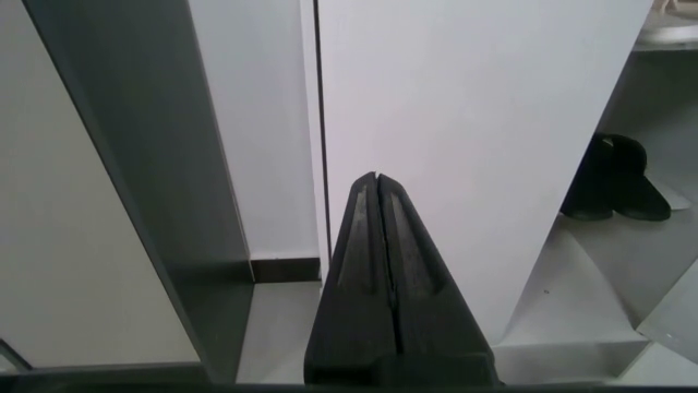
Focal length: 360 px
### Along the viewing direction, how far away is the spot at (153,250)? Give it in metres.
0.385 metres

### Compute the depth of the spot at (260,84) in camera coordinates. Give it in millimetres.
555 millimetres

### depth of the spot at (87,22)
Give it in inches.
11.4 inches

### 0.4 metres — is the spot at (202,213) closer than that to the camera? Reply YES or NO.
NO

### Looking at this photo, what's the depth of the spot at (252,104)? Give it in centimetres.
57.2 centimetres

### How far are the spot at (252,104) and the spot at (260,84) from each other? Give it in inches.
1.4 inches

